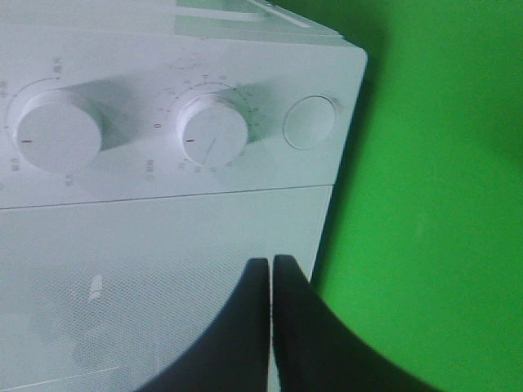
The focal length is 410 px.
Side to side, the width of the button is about 35mm.
